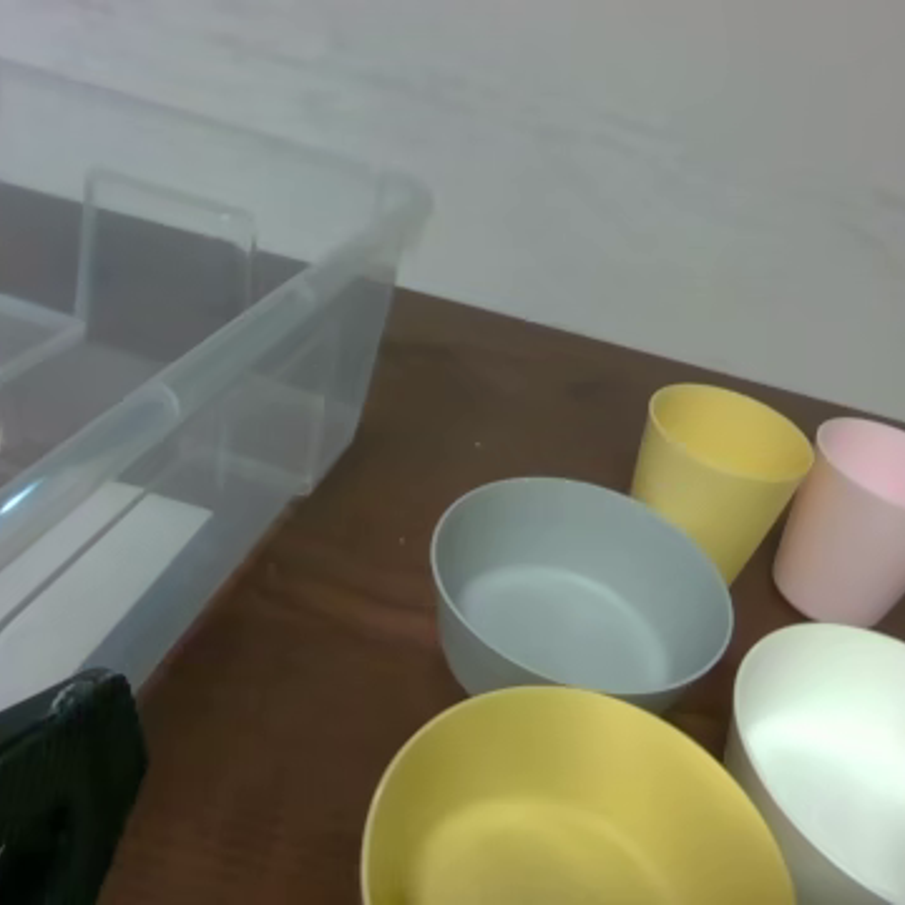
Operator: If the pink cup seen at [886, 501] were in the middle of the frame, which direction, left or right, would the camera turn to put the yellow cup seen at [702, 488] there instead?
Robot: Left
Operator: Suppose the yellow cup seen at [702, 488] was accidentally set down in the pink cup seen at [886, 501]'s spot. To return it, should it go right or left in this view?
Robot: Left
